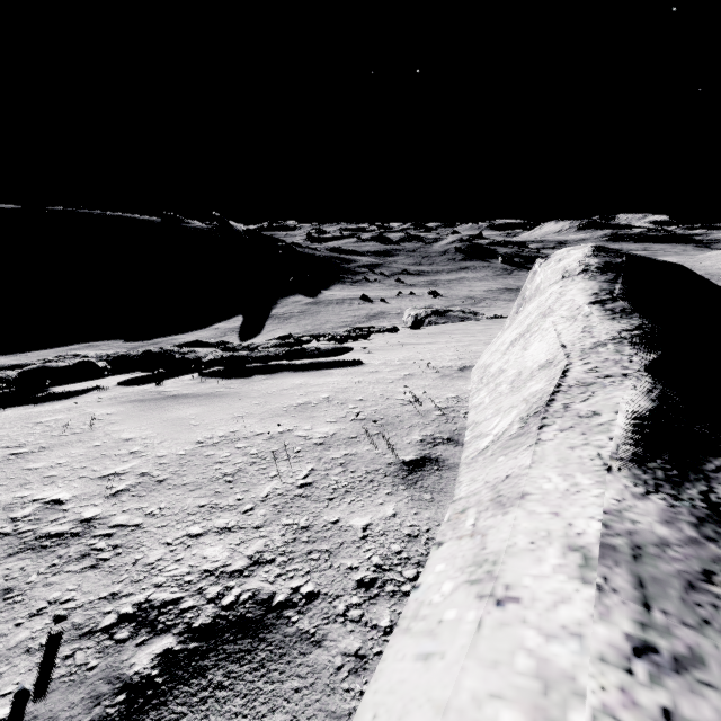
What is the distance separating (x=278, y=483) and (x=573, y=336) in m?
2.51

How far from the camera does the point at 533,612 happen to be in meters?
0.98

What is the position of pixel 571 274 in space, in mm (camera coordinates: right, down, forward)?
(2433, -993, 4152)

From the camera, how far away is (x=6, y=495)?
6.13ft

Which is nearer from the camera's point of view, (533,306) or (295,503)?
(295,503)

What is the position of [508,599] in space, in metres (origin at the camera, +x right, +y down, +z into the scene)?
(0.43, 0.69, 1.04)

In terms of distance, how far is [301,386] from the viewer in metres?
3.98

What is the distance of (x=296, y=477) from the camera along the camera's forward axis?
2.02 metres

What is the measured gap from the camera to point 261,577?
1.32 metres

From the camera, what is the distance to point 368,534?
5.07 ft

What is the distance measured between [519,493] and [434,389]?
7.27 feet

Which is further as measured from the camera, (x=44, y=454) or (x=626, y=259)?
(x=626, y=259)

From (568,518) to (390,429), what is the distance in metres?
1.48

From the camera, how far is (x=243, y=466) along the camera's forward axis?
214 centimetres

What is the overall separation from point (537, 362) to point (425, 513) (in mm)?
1741

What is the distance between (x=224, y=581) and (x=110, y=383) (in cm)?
520

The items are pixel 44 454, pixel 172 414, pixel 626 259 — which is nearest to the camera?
pixel 44 454

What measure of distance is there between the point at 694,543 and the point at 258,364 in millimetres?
5424

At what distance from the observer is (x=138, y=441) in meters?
2.52

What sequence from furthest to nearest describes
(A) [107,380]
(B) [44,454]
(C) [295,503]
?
(A) [107,380]
(B) [44,454]
(C) [295,503]

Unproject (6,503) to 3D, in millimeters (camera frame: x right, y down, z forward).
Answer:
(-1768, 711, 1799)

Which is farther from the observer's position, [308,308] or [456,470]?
[308,308]

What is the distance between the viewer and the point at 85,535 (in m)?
1.55
